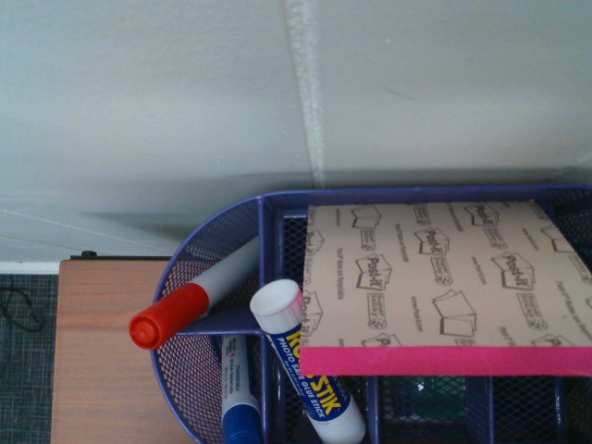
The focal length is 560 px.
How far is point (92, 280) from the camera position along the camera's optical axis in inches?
13.00

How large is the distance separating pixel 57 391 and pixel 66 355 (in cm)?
2.1

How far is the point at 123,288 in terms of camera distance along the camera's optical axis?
329 millimetres

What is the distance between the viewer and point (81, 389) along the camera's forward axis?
1.061 ft

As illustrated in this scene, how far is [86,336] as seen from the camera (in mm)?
327

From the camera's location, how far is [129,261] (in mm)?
330

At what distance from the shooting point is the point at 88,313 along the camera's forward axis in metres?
0.328

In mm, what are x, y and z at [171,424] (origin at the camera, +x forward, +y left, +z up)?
(319, 71, -117)

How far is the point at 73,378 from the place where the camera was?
1.064 ft

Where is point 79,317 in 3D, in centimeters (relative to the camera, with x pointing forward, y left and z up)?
(32.8, 12.7, -5.9)

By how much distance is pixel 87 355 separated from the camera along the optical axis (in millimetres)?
325

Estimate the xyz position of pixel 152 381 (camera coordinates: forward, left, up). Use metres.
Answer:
(0.322, 0.083, -0.094)

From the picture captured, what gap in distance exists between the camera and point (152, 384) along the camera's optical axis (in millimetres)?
322
